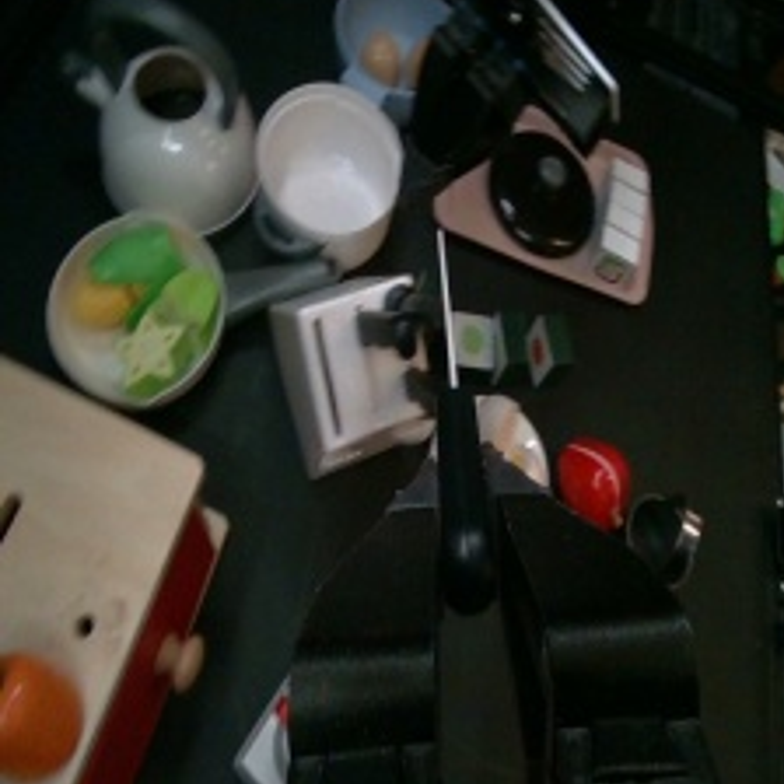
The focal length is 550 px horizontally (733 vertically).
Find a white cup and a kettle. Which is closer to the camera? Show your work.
White cup: pixel (323, 166), depth ≈ 47.6 cm
Kettle: pixel (169, 124), depth ≈ 39.5 cm
Comparison: 39.5 < 47.6
Answer: kettle
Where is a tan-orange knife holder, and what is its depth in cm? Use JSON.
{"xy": [92, 561], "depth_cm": 25.7}
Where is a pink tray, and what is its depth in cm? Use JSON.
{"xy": [638, 281], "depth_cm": 51.5}
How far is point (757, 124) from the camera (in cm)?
62.9
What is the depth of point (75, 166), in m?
0.430
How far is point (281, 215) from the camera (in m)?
0.405
